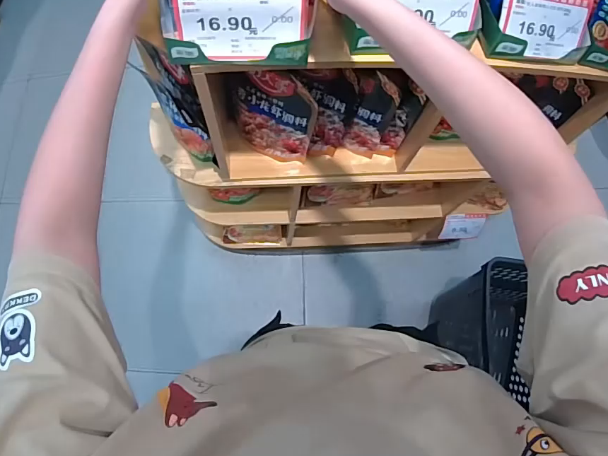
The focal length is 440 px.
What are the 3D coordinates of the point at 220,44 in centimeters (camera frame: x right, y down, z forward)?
(-9.2, -20.7, 45.3)

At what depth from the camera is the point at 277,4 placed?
41.3 cm

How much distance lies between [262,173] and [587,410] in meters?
0.732

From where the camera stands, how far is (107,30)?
31.7cm

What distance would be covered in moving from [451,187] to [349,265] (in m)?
0.477

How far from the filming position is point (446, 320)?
5.167 ft

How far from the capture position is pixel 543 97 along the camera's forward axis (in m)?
0.737

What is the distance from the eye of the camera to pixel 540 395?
22.2 centimetres

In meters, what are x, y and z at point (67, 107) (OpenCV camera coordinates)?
(-0.187, -0.094, 0.299)

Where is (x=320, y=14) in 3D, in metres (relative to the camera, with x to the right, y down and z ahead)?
(0.025, -0.264, 0.494)

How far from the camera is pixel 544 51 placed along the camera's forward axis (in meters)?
0.492

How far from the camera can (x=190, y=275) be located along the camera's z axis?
56.84 inches

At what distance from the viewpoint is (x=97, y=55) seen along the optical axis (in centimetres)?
31.1

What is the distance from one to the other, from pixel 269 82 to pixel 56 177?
430 millimetres

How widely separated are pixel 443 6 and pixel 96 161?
16.27 inches

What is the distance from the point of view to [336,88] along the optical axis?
68.5 centimetres

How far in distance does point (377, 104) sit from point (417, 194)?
53.6 centimetres
